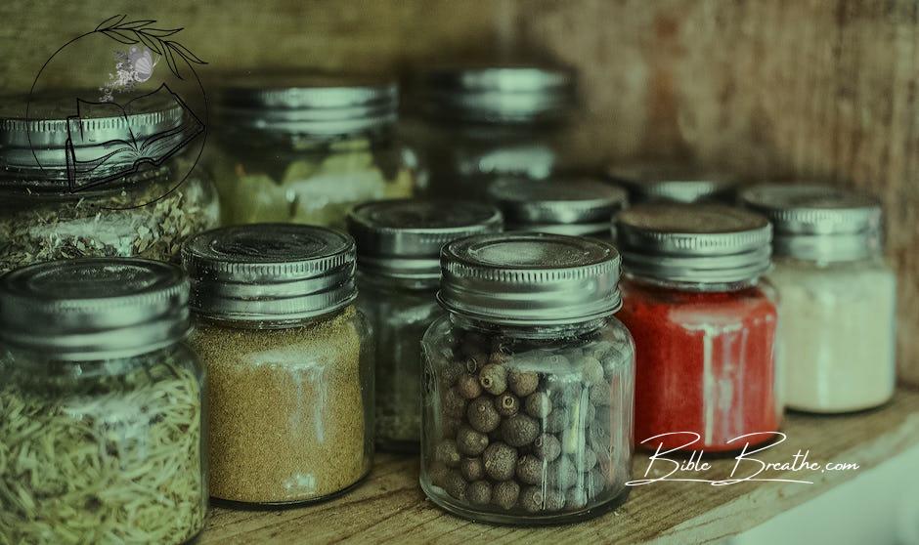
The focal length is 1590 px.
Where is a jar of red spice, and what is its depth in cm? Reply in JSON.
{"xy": [699, 325], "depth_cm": 43.3}
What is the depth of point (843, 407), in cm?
47.8
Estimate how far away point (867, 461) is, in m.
0.461
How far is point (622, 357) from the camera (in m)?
0.410
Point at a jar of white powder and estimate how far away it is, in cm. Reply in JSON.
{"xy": [830, 296], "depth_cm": 46.8}
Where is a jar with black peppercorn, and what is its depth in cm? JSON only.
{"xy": [528, 382], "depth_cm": 38.9}
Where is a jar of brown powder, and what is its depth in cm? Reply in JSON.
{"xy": [282, 360], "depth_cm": 39.7}
